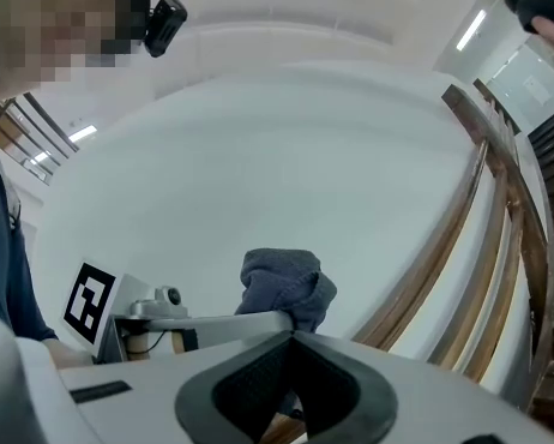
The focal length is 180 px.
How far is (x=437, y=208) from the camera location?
47.4cm

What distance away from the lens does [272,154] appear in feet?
1.644

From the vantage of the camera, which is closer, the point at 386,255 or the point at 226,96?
the point at 386,255

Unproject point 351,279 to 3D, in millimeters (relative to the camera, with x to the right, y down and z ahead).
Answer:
(170, 128, 376)

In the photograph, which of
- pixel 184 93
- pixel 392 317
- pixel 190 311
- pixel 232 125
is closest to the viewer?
pixel 392 317

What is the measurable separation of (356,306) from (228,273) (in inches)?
11.56

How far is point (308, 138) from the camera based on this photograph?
535mm

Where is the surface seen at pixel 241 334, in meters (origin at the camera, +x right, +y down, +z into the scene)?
(-0.026, 0.077, 0.112)

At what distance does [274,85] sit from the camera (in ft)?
2.130

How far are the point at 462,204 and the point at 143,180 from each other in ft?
2.996

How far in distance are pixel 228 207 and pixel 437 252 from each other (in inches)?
19.56

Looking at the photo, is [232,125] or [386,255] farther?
[232,125]

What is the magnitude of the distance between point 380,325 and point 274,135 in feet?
1.830

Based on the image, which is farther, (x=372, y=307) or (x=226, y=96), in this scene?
(x=226, y=96)

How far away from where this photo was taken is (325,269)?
38.3 centimetres

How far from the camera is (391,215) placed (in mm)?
448

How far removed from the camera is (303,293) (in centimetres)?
12.8

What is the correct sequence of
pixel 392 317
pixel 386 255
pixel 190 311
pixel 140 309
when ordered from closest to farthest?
pixel 140 309
pixel 392 317
pixel 190 311
pixel 386 255

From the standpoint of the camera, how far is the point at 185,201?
17.18 inches

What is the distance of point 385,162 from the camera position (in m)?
0.524

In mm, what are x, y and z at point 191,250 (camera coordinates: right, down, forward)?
(-193, 59, 389)

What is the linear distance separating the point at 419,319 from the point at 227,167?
0.632m

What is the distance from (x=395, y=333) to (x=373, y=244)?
0.732 ft
